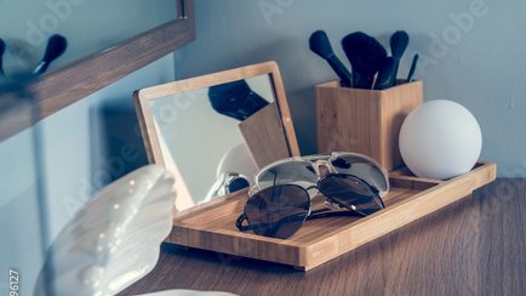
Between the bamboo brush holder and the dark sunglass lens @ 278,211, the object deeper in the scene is the bamboo brush holder.
distance from the dark sunglass lens @ 278,211 to the aviator sunglasses @ 297,204 is roughly 22 mm
The overall length of the wooden tray works out to 308 mm.
Measured from the camera, the wooden tray is 980 mm away.
The true width of the mirror glass @ 218,136 is 128 mm.
Lengthwise, the aviator sunglasses @ 297,204 comes in at around 131 mm.
